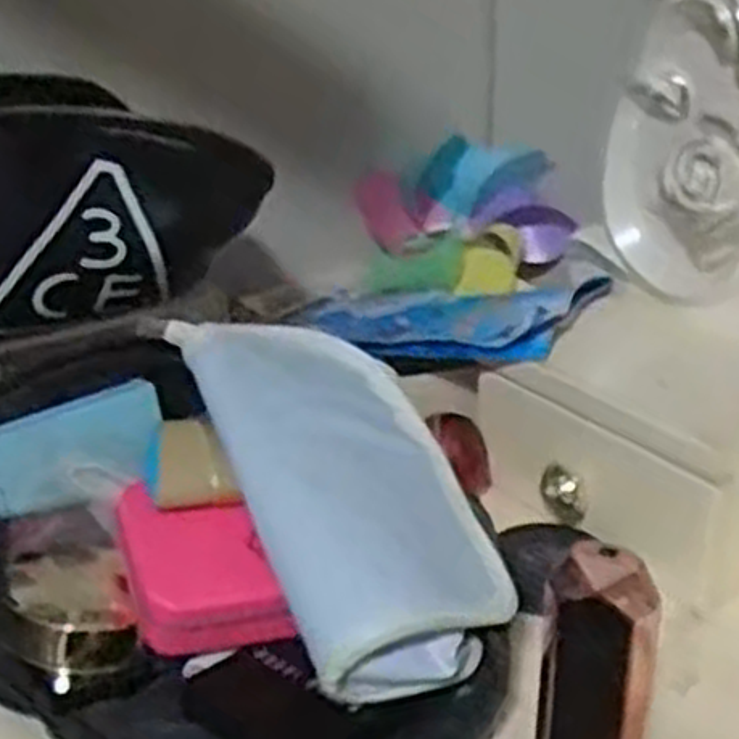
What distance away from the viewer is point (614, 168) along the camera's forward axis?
0.724 meters

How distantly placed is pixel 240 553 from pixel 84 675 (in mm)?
89

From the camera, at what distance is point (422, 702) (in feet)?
1.672

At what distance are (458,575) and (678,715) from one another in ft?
0.395

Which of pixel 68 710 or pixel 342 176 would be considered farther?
pixel 342 176

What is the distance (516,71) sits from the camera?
88.6 cm

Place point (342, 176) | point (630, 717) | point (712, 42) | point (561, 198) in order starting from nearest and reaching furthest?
point (630, 717) → point (712, 42) → point (342, 176) → point (561, 198)

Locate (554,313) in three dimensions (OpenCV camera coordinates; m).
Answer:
(0.109, -0.033, 0.692)

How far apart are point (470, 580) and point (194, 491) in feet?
0.454

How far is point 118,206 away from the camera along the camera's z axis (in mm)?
591

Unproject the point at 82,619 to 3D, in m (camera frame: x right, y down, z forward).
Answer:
(-0.131, 0.114, 0.544)

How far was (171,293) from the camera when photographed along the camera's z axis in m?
0.636

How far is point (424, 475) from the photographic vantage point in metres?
0.538

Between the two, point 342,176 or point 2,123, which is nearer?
point 2,123

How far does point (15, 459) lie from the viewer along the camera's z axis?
57.8cm

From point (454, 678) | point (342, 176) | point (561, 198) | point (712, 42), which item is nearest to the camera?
point (454, 678)

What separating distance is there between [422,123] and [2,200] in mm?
359

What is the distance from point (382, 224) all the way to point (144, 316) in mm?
274

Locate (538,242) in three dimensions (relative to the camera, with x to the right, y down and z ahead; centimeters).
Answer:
(12.4, -9.3, 86.0)

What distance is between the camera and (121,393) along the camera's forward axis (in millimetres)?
600

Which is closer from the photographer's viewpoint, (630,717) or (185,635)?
(630,717)

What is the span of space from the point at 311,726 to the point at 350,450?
12.3 centimetres

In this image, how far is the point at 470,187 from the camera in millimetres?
863
